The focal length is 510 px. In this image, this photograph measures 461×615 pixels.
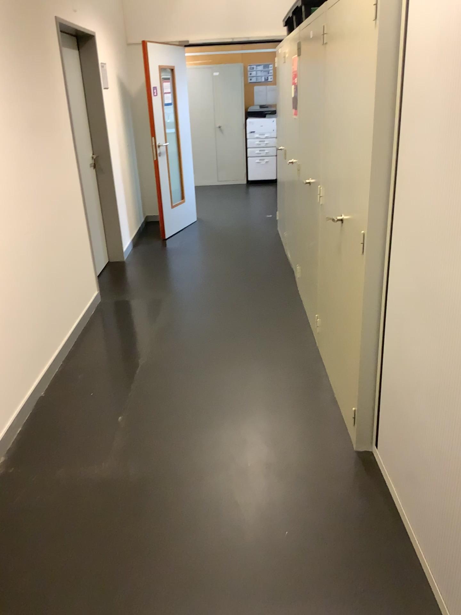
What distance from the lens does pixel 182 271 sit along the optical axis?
477 centimetres

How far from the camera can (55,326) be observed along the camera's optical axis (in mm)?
3066

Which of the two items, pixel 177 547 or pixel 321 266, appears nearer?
pixel 177 547

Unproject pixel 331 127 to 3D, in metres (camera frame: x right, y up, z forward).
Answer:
(0.50, 0.84, 2.49)

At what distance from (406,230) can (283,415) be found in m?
1.24

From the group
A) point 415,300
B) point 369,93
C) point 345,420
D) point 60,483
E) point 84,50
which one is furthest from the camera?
point 84,50

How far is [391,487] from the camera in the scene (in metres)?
1.99

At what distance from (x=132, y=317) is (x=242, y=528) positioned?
2.16m

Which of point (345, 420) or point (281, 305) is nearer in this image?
point (345, 420)

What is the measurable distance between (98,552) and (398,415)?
1191mm

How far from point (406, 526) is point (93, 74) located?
14.4ft

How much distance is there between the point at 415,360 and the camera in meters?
1.66

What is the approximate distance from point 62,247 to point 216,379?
1.31 metres

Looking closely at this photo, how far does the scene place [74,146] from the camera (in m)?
3.95

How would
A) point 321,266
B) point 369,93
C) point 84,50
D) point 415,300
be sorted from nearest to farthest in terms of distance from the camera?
point 415,300, point 369,93, point 321,266, point 84,50

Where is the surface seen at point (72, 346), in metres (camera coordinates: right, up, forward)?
(-1.04, -0.30, 3.37)

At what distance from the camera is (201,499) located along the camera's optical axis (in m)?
2.06

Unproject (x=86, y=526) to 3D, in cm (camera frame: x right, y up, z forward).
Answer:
(-55, -86, 196)

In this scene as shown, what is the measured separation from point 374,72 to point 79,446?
6.60ft

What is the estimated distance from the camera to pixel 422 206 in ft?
5.05

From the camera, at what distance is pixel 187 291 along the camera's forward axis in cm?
427

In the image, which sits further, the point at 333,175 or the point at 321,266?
the point at 321,266

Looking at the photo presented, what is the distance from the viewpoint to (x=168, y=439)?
7.97 ft
